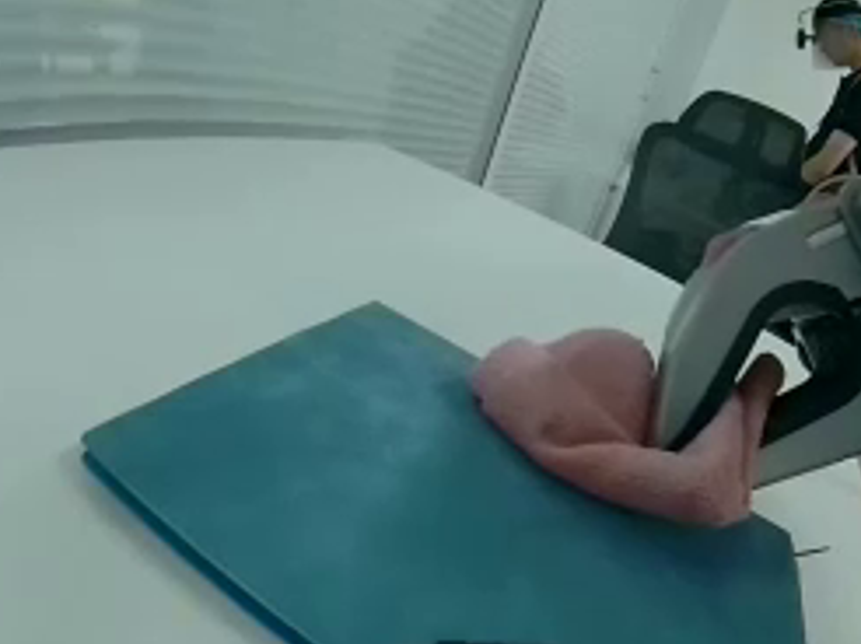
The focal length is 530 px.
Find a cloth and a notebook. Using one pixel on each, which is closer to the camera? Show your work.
Cloth: pixel (568, 411), depth ≈ 18.6 cm
Notebook: pixel (372, 498), depth ≈ 14.9 cm
Comparison: 14.9 < 18.6
Answer: notebook
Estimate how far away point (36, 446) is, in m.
0.125
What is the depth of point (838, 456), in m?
0.172
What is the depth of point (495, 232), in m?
0.466
